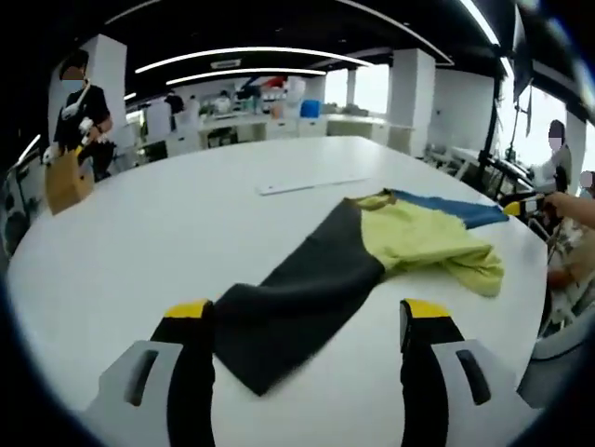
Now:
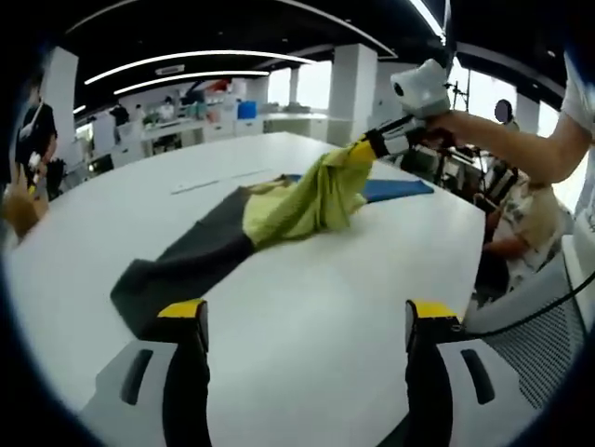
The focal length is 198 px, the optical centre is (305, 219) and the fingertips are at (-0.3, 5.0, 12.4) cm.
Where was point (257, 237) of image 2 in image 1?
[391, 265]
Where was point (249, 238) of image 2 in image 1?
[383, 266]
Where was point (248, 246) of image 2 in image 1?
[379, 275]
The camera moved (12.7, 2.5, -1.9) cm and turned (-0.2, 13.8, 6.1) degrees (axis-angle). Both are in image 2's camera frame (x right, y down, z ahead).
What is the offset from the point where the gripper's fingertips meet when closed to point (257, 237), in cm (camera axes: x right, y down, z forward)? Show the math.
Same point in image 1: (391, 265)
Lens distortion: too large to triangulate
Depth ~ 27.8 cm
Right of the camera ~ -6.9 cm
Down from the camera ~ 2.6 cm
Offset = (right, down, depth) - fingertips = (-6.9, 2.6, 27.8) - (-0.3, 5.0, 12.4) = (-6.6, -2.4, 15.4) cm
Between the fingers? no
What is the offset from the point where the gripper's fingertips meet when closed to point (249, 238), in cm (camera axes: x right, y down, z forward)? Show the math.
Same point in image 1: (383, 266)
Lens distortion: too large to triangulate
Depth ~ 27.4 cm
Right of the camera ~ -8.0 cm
Down from the camera ~ 2.8 cm
Offset = (right, down, depth) - fingertips = (-8.0, 2.8, 27.4) - (-0.3, 5.0, 12.4) = (-7.7, -2.2, 15.0) cm
Between the fingers? no
